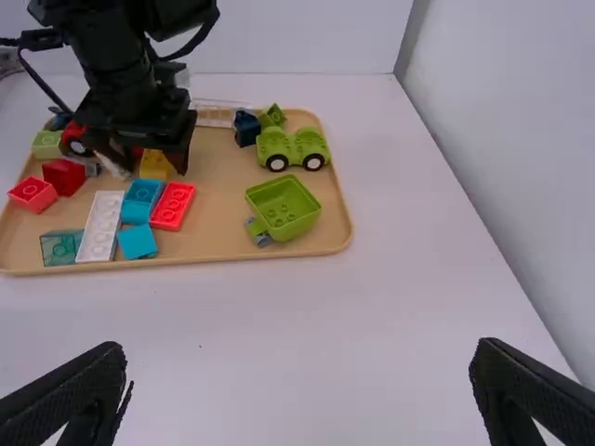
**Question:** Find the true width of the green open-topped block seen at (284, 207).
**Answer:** 3.0 inches

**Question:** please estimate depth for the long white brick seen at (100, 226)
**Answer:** 15.3 inches

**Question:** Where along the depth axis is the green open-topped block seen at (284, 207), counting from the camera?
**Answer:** 16.3 inches

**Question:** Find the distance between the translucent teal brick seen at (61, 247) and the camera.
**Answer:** 14.4 inches

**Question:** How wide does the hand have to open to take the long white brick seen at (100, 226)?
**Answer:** 1.4 inches

